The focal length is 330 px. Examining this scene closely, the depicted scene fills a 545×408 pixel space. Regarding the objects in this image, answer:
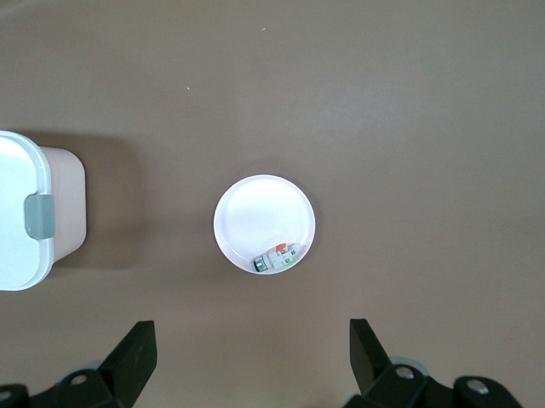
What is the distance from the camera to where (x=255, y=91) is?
0.583 metres

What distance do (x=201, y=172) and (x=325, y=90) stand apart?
0.267 meters

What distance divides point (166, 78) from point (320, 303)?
1.653ft

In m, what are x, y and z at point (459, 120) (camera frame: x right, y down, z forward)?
(0.325, -0.150, 0.576)

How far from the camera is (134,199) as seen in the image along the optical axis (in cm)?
61.9

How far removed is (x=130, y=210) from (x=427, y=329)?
614 mm

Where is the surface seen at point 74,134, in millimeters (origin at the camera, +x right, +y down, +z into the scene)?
(-371, -131, 606)

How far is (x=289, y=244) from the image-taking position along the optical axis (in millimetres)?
607

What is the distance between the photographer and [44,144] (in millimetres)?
610

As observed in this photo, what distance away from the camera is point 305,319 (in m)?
0.639

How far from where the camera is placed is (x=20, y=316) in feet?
2.171

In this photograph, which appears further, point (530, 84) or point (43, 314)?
point (43, 314)

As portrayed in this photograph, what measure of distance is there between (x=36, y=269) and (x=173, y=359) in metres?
0.319

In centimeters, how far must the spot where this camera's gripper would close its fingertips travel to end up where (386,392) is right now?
8.2

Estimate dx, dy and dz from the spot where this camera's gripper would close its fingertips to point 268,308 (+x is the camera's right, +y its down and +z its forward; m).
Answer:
(-0.001, 0.142, 0.475)

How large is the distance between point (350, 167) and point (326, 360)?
1.258 ft

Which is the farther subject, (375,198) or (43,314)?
(43,314)

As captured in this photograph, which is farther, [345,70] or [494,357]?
[494,357]

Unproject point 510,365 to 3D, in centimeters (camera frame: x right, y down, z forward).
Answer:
(45.9, 31.1, 63.5)

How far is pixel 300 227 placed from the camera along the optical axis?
1.986ft

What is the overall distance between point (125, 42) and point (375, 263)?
1.990 feet

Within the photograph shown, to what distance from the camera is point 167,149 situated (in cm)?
60.3

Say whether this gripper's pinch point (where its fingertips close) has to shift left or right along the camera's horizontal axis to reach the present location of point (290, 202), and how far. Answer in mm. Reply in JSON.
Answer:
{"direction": "right", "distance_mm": 40}

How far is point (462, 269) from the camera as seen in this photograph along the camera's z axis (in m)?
0.612

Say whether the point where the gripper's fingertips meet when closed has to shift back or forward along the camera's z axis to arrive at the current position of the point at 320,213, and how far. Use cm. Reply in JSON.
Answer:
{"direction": "forward", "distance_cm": 44.5}
